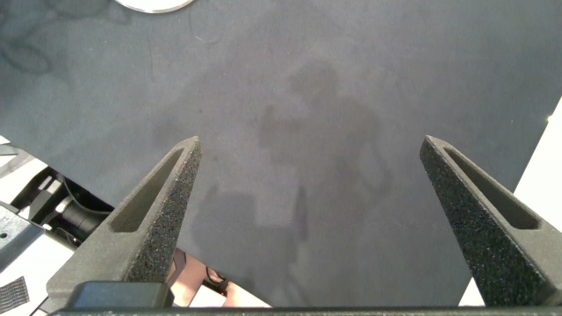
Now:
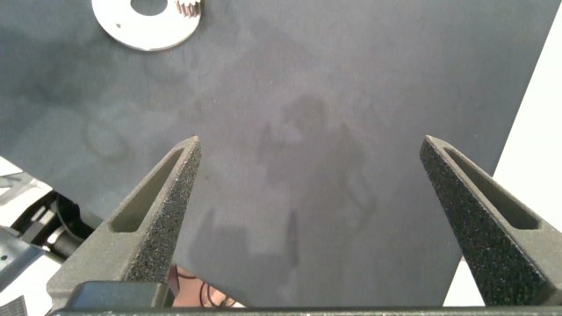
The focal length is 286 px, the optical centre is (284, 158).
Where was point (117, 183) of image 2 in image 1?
[118, 162]
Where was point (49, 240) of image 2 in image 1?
[57, 209]
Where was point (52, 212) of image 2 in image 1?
[59, 182]
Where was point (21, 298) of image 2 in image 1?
[21, 279]
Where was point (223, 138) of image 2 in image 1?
[233, 115]
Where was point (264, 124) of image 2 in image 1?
[279, 101]
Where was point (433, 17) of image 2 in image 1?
out of view
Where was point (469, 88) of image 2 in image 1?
[509, 66]
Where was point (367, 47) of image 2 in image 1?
[397, 16]
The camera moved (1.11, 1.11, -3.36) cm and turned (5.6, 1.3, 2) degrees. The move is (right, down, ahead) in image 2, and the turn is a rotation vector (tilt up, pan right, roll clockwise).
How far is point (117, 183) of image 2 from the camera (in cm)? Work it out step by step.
Match in image 1: (118, 162)
Lens distortion: small
Corrected for the turn = (118, 162) rotated by (-5.6, -1.3, -2) degrees = (109, 196)
Parallax in y = 196 − 183 = 13 px
Pixels from centre = 196 − 158 = 38 px
Depth = (focal length × move down − pixels from centre × move ahead) ÷ parallax = (286 × 1.11 − 38 × (-3.36)) ÷ 13 = (317.46 − (-127.68)) ÷ 13 = 445.14 ÷ 13 = 34.2 cm
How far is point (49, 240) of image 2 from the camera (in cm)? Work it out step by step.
Match in image 1: (57, 209)
Lens distortion: small
Corrected for the turn = (57, 209) rotated by (-5.6, -1.3, -2) degrees = (43, 248)
Parallax in y = 248 − 240 = 8 px, too small to triangulate
Estimated depth ≈ 81.1 cm
